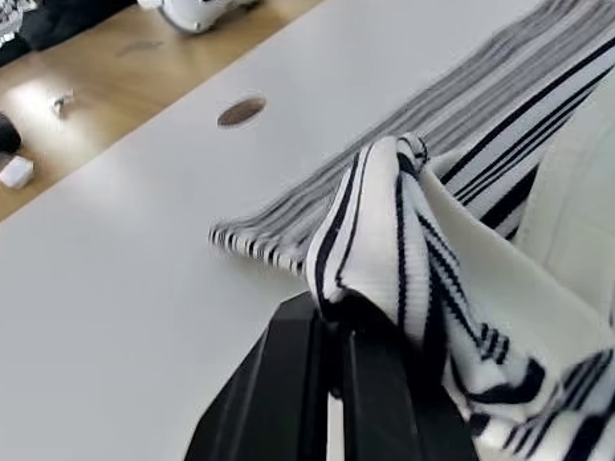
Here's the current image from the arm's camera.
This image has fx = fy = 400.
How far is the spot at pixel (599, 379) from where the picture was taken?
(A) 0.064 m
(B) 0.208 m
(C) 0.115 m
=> (C) 0.115 m
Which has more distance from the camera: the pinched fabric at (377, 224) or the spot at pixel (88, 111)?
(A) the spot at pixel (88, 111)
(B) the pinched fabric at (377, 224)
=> (A) the spot at pixel (88, 111)
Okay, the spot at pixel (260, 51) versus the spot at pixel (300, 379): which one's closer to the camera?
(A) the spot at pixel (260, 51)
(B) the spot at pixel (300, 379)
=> (B) the spot at pixel (300, 379)
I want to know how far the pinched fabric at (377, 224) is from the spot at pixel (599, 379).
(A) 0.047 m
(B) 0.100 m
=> (B) 0.100 m
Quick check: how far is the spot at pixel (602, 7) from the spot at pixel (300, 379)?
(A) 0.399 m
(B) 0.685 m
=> (A) 0.399 m
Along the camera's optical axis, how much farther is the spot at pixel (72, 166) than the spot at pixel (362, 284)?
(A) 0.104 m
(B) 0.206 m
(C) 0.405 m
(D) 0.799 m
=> (C) 0.405 m
